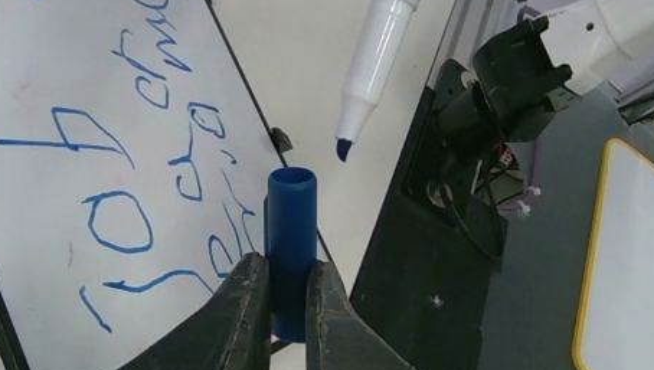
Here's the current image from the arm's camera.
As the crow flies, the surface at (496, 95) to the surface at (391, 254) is 16 centimeters.
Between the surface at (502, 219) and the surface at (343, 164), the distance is 19 centimeters.
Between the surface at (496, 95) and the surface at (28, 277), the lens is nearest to the surface at (28, 277).
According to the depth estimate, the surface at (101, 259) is 25 centimeters from the camera.
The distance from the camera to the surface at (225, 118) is 43 centimeters.
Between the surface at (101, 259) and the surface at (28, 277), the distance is 4 centimeters.
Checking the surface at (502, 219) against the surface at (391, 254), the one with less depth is the surface at (391, 254).
